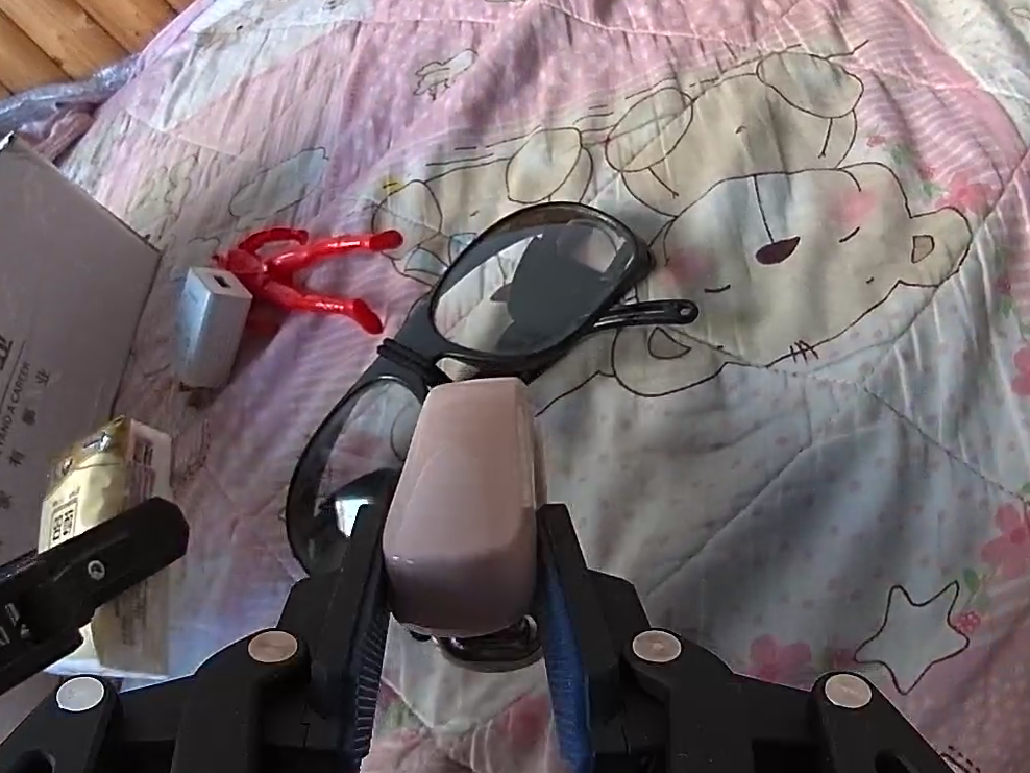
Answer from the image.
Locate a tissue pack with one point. 114,489
